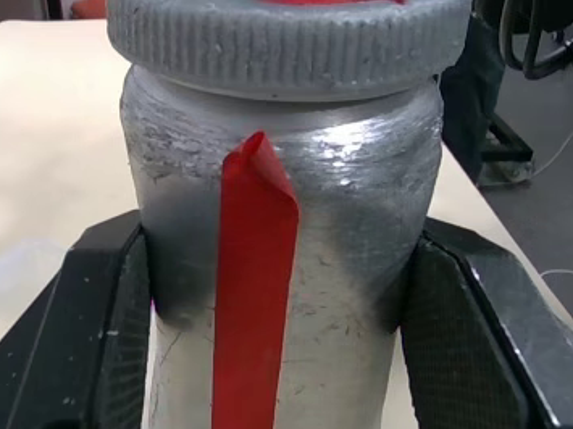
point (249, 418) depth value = 8.9 cm
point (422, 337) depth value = 8.8 cm
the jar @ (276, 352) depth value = 8.4 cm
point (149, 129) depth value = 7.7 cm
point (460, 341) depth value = 7.5 cm
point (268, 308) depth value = 8.0 cm
